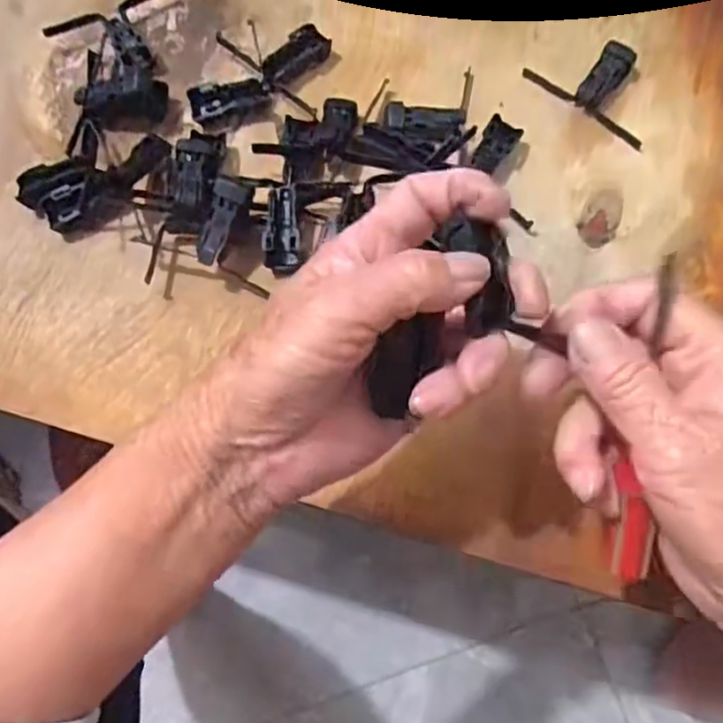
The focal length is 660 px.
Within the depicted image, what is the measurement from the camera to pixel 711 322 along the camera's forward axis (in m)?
0.224

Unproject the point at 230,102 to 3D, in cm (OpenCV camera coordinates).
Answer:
(-8.0, -15.7, 39.9)

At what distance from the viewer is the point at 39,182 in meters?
0.376

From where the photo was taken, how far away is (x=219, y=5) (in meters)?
0.432

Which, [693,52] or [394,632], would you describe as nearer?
[693,52]

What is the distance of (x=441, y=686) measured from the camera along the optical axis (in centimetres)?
64.3

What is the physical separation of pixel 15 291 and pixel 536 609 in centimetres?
54.6

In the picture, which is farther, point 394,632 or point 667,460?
point 394,632

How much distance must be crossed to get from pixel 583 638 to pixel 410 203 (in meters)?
0.564

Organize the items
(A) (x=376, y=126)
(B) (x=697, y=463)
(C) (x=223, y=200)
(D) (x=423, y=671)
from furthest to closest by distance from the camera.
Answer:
(D) (x=423, y=671), (A) (x=376, y=126), (C) (x=223, y=200), (B) (x=697, y=463)

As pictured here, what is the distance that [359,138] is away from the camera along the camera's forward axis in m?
0.389

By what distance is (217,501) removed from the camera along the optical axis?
0.745 ft

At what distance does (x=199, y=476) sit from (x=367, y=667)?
1.646ft

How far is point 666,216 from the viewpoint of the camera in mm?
382

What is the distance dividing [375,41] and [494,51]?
0.075 m

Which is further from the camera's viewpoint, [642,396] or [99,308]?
[99,308]

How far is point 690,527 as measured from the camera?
0.688 ft

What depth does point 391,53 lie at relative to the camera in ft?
1.358

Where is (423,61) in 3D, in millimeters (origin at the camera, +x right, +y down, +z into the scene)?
(39, -188, 412)

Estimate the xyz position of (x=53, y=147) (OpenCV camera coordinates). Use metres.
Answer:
(-0.186, -0.129, 0.398)

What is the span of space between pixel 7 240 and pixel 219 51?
17.5 cm

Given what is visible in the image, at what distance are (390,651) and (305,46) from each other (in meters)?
0.543

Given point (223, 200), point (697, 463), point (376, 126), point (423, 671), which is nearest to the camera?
point (697, 463)
